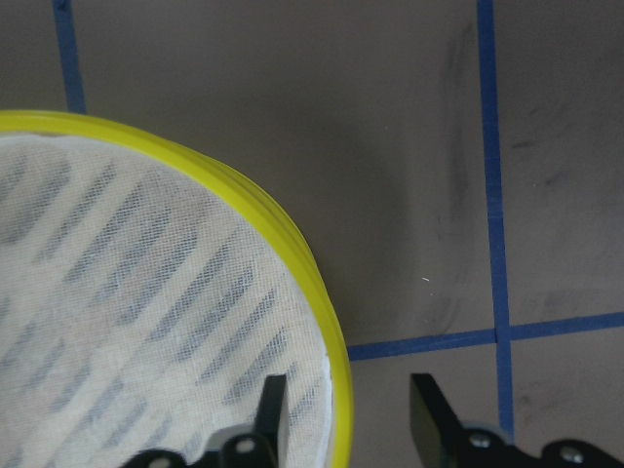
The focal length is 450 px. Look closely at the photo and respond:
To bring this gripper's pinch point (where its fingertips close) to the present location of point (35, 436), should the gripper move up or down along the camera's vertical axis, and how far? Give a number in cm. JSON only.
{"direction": "down", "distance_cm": 2.8}

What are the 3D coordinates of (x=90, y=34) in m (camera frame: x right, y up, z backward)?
(-0.128, 0.111, -0.252)

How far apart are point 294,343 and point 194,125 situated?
0.474ft

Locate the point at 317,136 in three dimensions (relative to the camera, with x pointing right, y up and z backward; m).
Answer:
(0.000, 0.056, -0.267)

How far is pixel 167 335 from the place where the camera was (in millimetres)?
190

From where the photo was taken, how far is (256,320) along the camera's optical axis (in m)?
0.19

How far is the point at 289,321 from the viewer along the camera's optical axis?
0.19 meters

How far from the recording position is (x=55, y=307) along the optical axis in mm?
186

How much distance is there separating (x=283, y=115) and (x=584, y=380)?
0.26 metres

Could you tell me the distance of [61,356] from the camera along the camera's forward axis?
188 mm

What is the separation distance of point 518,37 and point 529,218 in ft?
0.36

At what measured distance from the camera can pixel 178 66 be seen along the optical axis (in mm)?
258

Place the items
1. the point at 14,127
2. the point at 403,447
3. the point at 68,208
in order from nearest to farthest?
the point at 14,127
the point at 68,208
the point at 403,447

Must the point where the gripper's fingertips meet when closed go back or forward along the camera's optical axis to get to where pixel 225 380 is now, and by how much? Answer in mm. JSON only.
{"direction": "forward", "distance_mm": 34}

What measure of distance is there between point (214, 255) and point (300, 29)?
0.15m

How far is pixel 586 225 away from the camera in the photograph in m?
0.28

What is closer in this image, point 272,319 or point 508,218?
point 272,319

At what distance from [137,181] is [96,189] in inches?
0.67

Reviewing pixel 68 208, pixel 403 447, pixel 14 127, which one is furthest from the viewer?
pixel 403 447

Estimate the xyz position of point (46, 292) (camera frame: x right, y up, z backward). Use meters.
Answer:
(-0.111, -0.025, -0.184)

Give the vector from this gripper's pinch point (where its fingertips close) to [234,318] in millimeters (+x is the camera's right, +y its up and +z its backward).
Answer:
(-46, 23, -30)

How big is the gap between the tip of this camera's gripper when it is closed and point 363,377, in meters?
0.13

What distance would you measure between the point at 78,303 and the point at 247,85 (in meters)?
0.15

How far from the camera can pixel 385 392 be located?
290mm

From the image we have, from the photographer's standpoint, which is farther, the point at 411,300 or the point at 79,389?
the point at 411,300

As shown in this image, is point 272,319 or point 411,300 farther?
point 411,300

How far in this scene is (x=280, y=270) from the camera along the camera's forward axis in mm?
186
